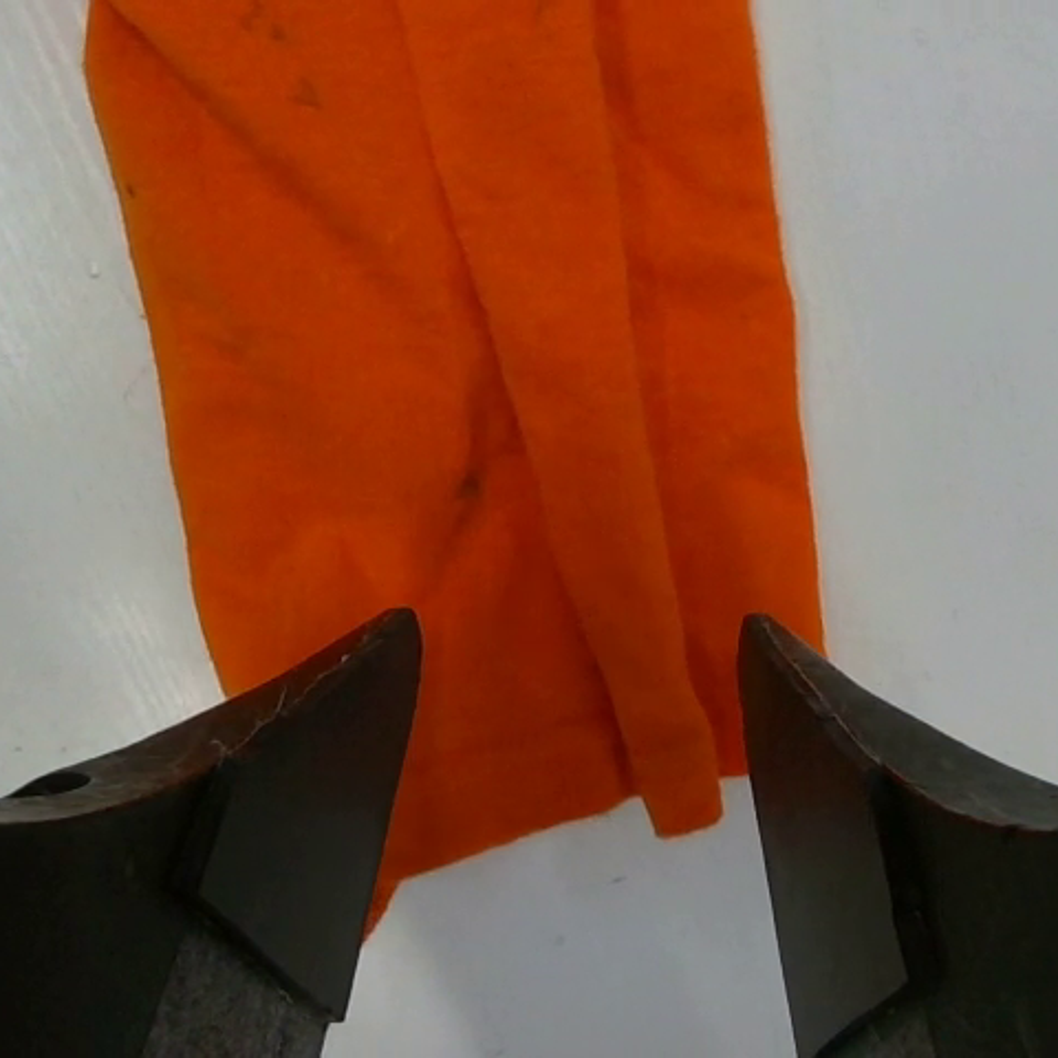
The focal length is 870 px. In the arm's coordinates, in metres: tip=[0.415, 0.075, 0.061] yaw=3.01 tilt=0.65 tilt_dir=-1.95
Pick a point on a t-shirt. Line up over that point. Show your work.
T-shirt: pixel (479, 375)
Going straight down, the gripper lands at: (554, 581)
Error right in the picture ≈ -0.015 m
Error up in the picture ≈ 0.042 m
Picture right, in the arm's axes = (cos(yaw), sin(yaw)) = (cos(3.01), sin(3.01)) = (-0.991, 0.131)
Picture up, in the arm's axes = (-sin(yaw), cos(yaw)) = (-0.131, -0.991)
Move = error right × picture right + error up × picture up = -0.015 × (-0.991, 0.131) + 0.042 × (-0.131, -0.991) = (0.009, -0.044) m
Goal = tip + move = (0.415, 0.075) + (0.009, -0.044) = (0.424, 0.031) m
Distance to move = √(0.009² + (-0.044)²) = 0.045 m
Already lined up (within 0.02 m)? 0.045 ≥ 0.02, so no
